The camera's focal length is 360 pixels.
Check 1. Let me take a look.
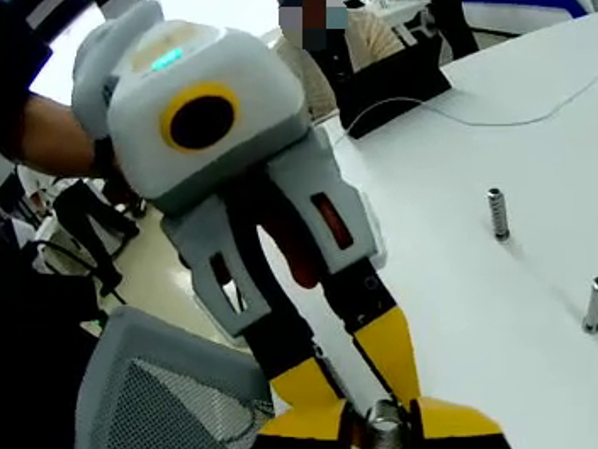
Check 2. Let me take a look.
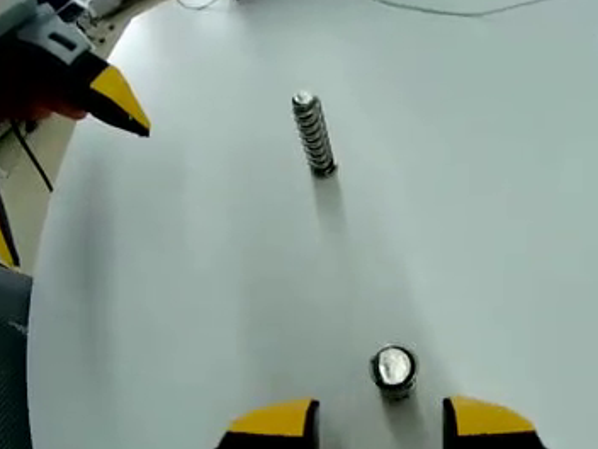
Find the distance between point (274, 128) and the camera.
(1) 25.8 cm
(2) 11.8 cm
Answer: 1
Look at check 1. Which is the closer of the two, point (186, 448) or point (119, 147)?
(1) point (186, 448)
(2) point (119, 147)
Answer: 2
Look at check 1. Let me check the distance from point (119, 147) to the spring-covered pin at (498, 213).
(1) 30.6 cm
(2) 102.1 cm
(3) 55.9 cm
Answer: 1
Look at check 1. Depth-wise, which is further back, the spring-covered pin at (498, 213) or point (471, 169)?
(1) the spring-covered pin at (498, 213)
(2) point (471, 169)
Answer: 2
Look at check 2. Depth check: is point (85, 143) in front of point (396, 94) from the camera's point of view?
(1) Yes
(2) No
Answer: 2
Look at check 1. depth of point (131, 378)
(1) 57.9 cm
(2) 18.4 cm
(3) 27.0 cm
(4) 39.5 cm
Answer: 3
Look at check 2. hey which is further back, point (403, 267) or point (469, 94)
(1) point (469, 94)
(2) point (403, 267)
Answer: 1
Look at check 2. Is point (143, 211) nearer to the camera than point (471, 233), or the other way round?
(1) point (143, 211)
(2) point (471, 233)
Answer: 2
